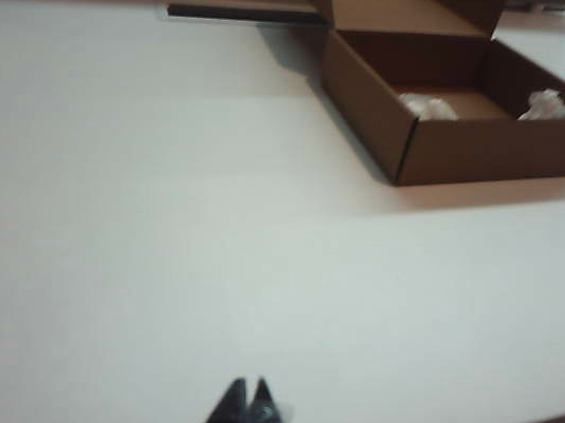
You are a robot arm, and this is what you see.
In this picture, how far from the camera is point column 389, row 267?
30.9 centimetres
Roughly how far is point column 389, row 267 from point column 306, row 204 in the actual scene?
7.8 centimetres
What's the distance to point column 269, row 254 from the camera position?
30.4 centimetres
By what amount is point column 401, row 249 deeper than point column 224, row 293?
4.9 centimetres
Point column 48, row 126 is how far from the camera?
38.4 centimetres
